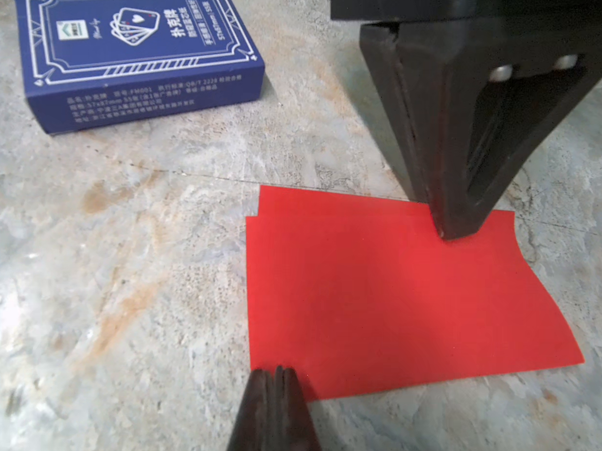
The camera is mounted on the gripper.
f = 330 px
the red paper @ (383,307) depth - 4.6 inches
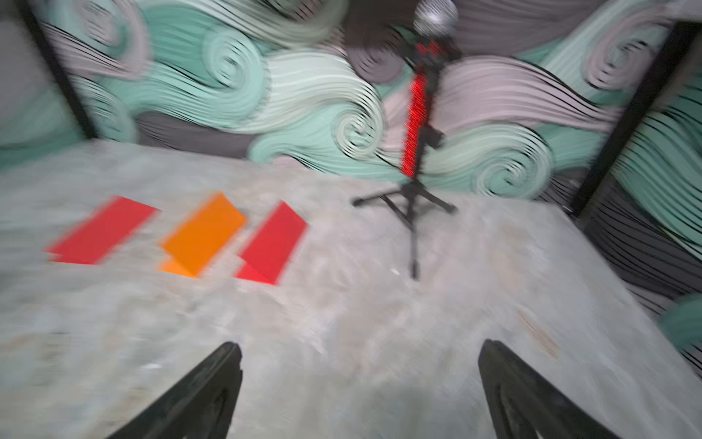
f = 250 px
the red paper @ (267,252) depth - 13.9 inches
